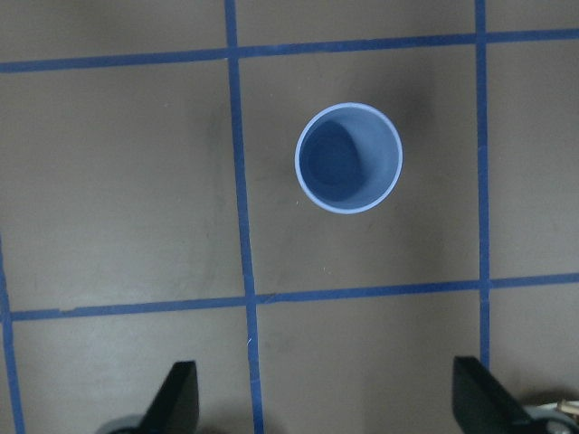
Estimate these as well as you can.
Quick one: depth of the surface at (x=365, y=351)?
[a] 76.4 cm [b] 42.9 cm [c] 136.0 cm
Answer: b
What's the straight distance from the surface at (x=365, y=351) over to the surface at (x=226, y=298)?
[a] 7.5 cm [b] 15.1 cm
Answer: b
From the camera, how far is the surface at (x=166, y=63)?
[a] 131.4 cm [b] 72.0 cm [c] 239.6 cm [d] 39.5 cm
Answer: d
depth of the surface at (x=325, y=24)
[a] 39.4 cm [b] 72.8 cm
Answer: a
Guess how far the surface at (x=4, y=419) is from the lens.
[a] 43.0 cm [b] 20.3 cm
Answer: a
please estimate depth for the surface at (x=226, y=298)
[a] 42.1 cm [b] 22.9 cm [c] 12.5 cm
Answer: a
